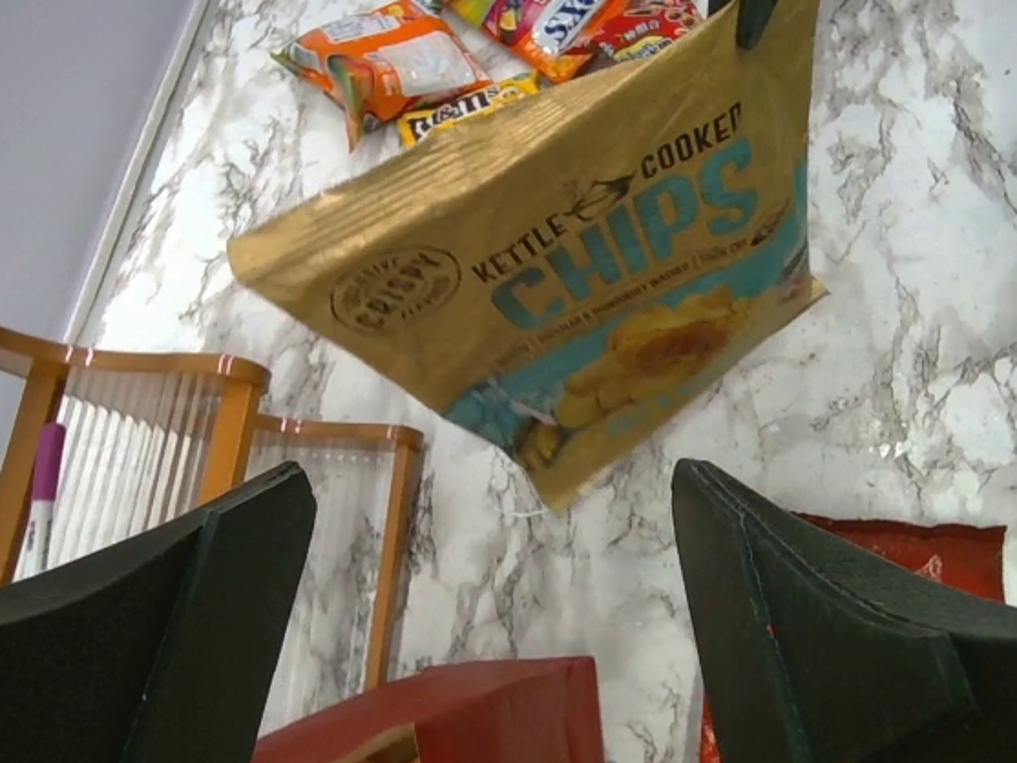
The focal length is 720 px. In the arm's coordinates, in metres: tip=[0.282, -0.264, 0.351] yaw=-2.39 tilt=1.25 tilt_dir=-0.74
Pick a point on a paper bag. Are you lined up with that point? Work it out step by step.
Paper bag: at (471, 740)
Where the gripper would land, going straight down: (628, 600)
Error right in the image ≈ -0.032 m
Error up in the image ≈ -0.059 m
Image right, in the arm's axes = (cos(yaw), sin(yaw)) = (cos(-2.39), sin(-2.39)) = (-0.731, -0.683)
Image up, in the arm's axes = (-sin(yaw), cos(yaw)) = (0.683, -0.731)
Move = error right * image right + error up * image up = -0.032 * (-0.731, -0.683) + (-0.059) * (0.683, -0.731) = (-0.017, 0.065) m
Target = tip + move = (0.282, -0.264) + (-0.017, 0.065) = (0.265, -0.199) m
Distance to move = sqrt((-0.017)^2 + 0.065^2) = 0.067 m
Lined up (within 0.02 m)? 0.067 >= 0.02, so no
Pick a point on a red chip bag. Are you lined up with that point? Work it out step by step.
Red chip bag: at (959, 557)
Where the gripper would land, going straight down: (628, 600)
Error right in the image ≈ 0.189 m
Error up in the image ≈ 0.016 m
Image right, in the arm's axes = (cos(yaw), sin(yaw)) = (cos(-2.39), sin(-2.39)) = (-0.731, -0.683)
Image up, in the arm's axes = (-sin(yaw), cos(yaw)) = (0.683, -0.731)
Move = error right * image right + error up * image up = 0.189 * (-0.731, -0.683) + 0.016 * (0.683, -0.731) = (-0.127, -0.141) m
Target = tip + move = (0.282, -0.264) + (-0.127, -0.141) = (0.155, -0.405) m
Distance to move = sqrt((-0.127)^2 + (-0.141)^2) = 0.190 m
Lined up (within 0.02 m)? 0.190 >= 0.02, so no
